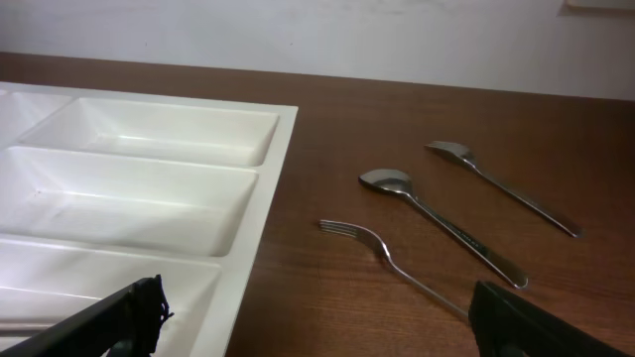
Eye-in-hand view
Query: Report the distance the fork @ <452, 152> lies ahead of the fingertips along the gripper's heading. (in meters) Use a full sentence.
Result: The axial distance from the jaws to the fork @ <452, 152> is 0.31 meters.
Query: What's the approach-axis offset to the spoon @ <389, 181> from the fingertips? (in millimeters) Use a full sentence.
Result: The along-axis distance from the fingertips to the spoon @ <389, 181> works out to 246 millimeters.
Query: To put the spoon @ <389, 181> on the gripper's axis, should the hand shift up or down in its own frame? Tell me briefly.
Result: The gripper should go down.
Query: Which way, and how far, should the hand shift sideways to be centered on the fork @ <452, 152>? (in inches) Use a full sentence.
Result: The lateral shift required before the jaws line up with the fork @ <452, 152> is 7 inches right.
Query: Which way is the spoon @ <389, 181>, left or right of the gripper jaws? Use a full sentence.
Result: Horizontally, the spoon @ <389, 181> is offset from the gripper to the right.
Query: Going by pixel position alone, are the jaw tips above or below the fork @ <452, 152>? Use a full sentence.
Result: The jaw tips appear below the fork @ <452, 152> in the photo.
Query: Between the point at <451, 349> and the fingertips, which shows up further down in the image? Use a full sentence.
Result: The point at <451, 349> is further down in the image.
